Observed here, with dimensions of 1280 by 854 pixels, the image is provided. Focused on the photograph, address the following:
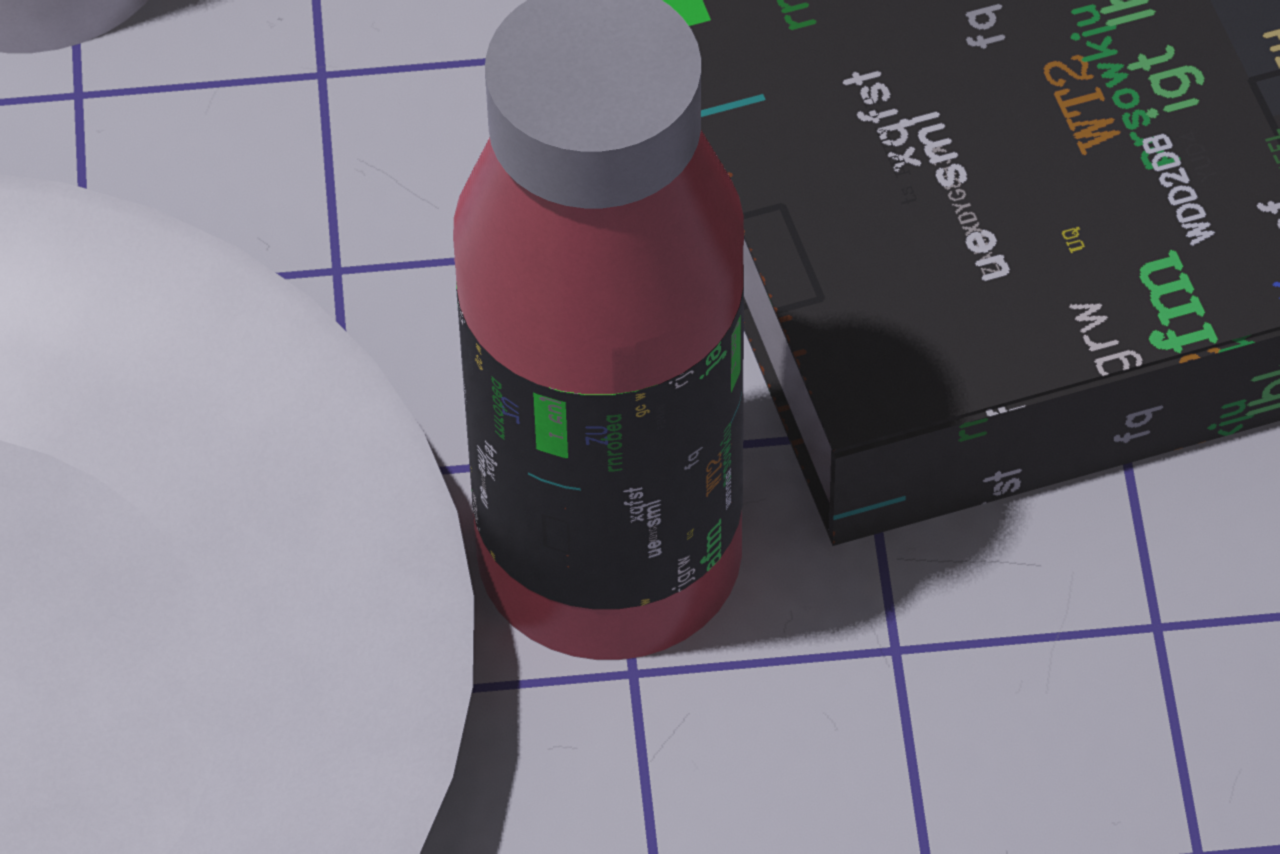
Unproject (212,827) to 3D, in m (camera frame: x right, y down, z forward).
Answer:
(-0.065, 0.061, 0.765)

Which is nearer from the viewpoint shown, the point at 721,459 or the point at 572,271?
the point at 572,271

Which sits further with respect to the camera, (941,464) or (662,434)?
(941,464)

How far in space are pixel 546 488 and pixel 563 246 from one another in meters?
0.055

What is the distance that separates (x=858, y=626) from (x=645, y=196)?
0.115m

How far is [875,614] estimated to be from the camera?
0.792 metres

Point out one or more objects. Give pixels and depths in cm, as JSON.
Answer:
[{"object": "bottle", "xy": [601, 333], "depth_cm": 71.6}]

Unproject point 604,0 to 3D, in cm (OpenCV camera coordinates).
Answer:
(-0.5, -6.0, 70.5)

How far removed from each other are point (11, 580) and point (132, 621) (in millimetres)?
21

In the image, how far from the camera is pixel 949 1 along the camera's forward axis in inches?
32.60

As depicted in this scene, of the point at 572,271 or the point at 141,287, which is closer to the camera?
the point at 572,271

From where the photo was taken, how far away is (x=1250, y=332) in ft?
2.591

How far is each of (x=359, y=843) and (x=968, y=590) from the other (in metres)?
0.110

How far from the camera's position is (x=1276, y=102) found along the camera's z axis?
81.5 centimetres

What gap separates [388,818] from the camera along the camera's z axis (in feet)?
2.461

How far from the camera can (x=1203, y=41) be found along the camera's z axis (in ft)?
2.699

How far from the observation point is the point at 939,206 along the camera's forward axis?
0.804 metres

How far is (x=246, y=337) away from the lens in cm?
80.2
